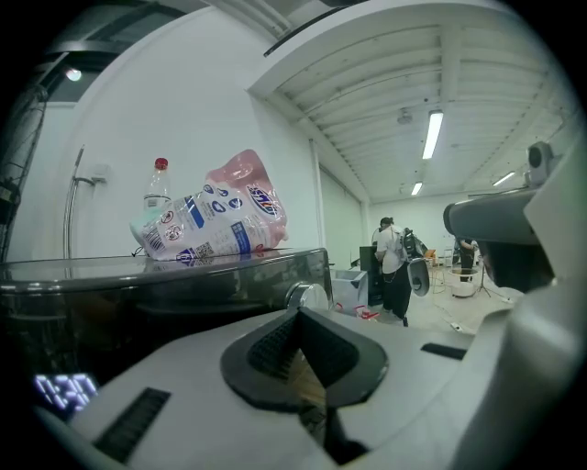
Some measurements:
Query: So how much further back is point column 371, row 292 than the detergent bag located at column 215, row 220, then? I need it in meters. Round it. Return JSON.
Result: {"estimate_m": 2.1}
Query: What distance is point column 318, row 184 from the camera at? I need it in meters. Round it. Return JSON.
Result: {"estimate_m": 1.8}
Query: Is the camera more than 0.8 m away from point column 315, row 133? Return JSON.
Result: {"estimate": true}
Query: When you look at this picture and think about how far things are from the camera, which would you say is nearer, point column 357, row 192 or point column 335, row 152? Return JSON.
Result: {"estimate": "point column 335, row 152"}
Query: What's the distance to point column 344, row 132 from the camera position? I need it in meters. Round it. Return JSON.
Result: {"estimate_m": 1.9}
